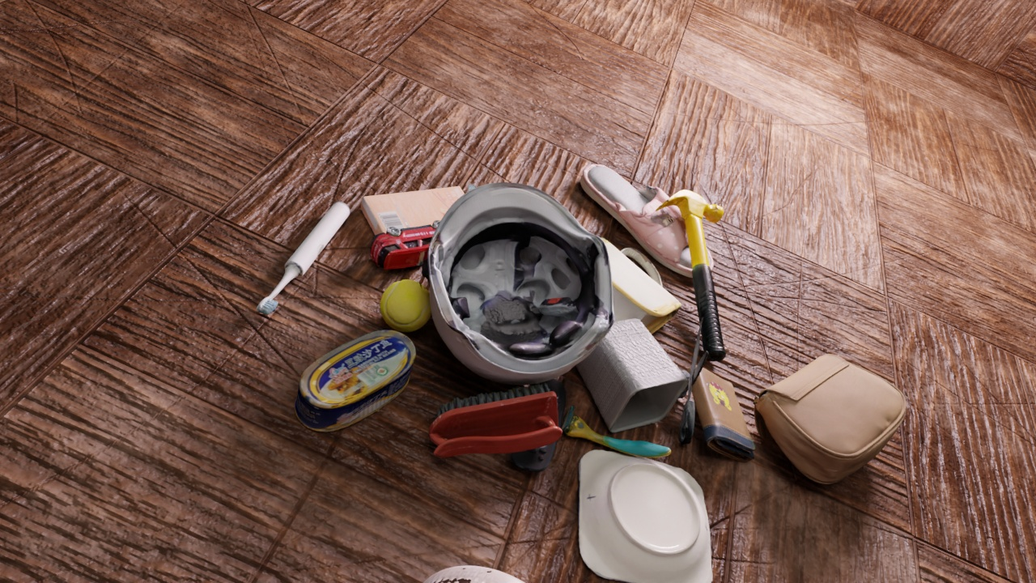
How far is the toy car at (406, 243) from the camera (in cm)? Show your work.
Opposite edges: (370, 249), (429, 244)
Actual span across the line of sight ≈ 8.0 cm
Span in pixels = √((429 - 370)² + (249 - 244)²) = 59 px
Focal length ≈ 740 px
Depth = focal length · actual span / span in pixels = 740 · 8.0 / 59 = 100.3 cm
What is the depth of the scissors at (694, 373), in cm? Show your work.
Opposite edges: (702, 326), (681, 444)
Actual span across the line of sight ≈ 14.9 cm
Span in pixels = √((702 - 681)² + (444 - 326)²) = 120 px
Depth = focal length · actual span / span in pixels = 740 · 14.9 / 120 = 91.9 cm
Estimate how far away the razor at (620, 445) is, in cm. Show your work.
Opposite edges: (566, 414), (665, 456)
Actual span across the line of sight ≈ 13.0 cm
Span in pixels = √((665 - 566)² + (456 - 414)²) = 108 px
Depth = focal length · actual span / span in pixels = 740 · 13.0 / 108 = 89.1 cm
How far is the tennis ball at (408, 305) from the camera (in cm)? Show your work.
Opposite edges: (405, 278), (405, 332)
Actual span across the line of sight ≈ 6.6 cm
Span in pixels = 332 - 278 = 54 px
Depth = focal length · actual span / span in pixels = 740 · 6.6 / 54 = 90.4 cm
